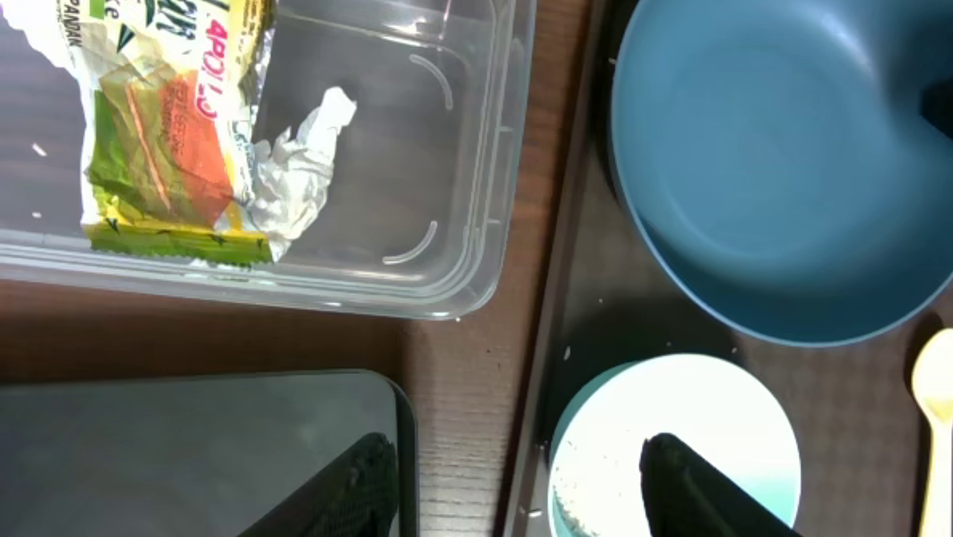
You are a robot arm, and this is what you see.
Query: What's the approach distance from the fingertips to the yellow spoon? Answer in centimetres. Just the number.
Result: 17.5
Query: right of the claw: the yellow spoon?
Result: Yes
